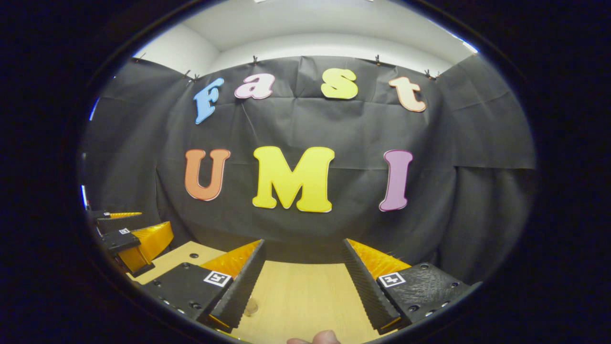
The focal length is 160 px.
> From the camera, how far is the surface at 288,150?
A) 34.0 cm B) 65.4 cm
B) 65.4 cm
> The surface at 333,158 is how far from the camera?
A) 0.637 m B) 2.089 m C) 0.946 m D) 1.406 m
A) 0.637 m
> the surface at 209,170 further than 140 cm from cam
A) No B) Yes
A) No
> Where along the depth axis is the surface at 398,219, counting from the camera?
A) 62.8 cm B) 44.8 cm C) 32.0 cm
A) 62.8 cm
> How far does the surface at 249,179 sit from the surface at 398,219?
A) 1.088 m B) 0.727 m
B) 0.727 m
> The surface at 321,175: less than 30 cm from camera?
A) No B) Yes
A) No
